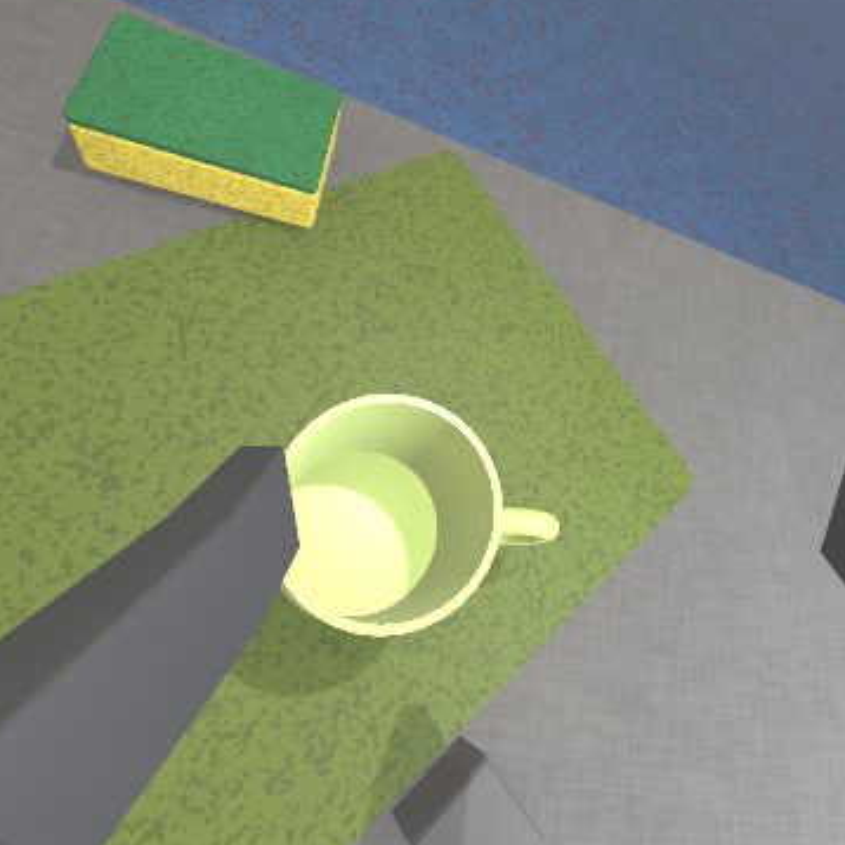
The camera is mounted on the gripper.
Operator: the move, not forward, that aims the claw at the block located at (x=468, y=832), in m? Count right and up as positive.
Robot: (-0.024, -0.165)
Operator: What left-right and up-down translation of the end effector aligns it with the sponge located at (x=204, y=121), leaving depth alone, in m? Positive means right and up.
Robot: (-0.150, 0.067)
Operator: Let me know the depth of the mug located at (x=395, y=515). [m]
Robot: 0.253
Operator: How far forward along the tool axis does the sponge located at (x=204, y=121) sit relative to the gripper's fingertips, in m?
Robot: 0.197
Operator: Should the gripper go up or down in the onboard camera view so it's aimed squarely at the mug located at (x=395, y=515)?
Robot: down
